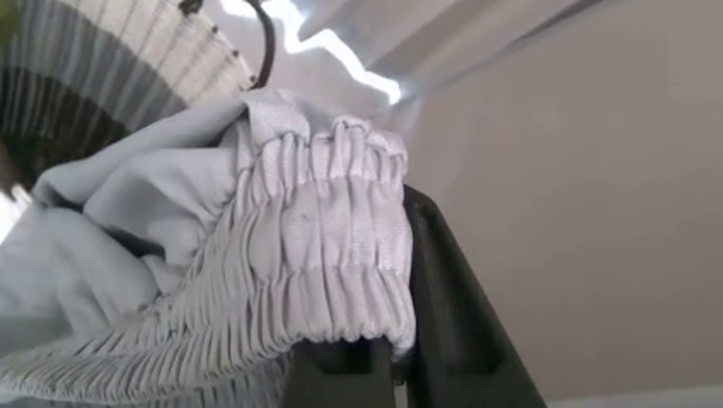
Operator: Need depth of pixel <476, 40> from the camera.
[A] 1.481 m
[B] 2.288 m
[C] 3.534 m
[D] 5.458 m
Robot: A
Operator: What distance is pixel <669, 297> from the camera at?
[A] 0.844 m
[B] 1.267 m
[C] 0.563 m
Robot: A
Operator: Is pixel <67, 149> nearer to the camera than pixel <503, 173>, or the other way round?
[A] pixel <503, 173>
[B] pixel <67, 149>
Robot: B
